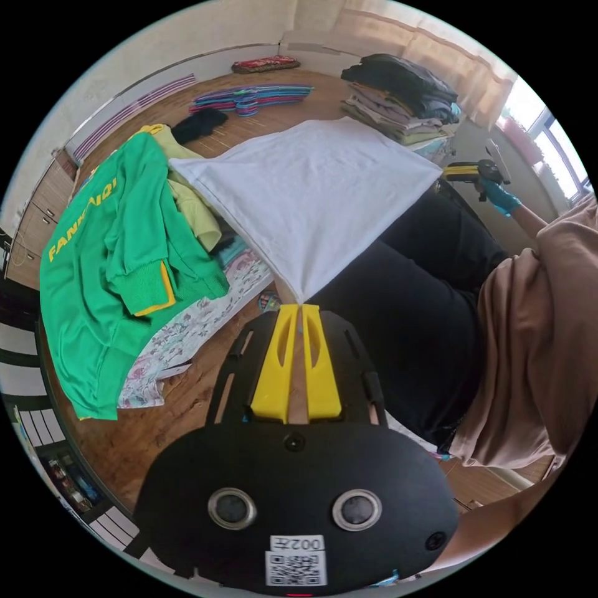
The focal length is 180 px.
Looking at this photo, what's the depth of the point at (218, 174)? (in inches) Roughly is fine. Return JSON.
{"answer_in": 9}
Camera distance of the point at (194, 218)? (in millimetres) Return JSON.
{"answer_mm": 218}
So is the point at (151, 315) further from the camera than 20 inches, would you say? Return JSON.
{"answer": false}
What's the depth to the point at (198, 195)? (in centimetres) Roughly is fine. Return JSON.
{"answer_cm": 23}
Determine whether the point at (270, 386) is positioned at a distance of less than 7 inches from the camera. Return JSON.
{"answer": true}
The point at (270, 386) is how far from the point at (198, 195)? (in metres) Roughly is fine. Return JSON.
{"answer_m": 0.31}
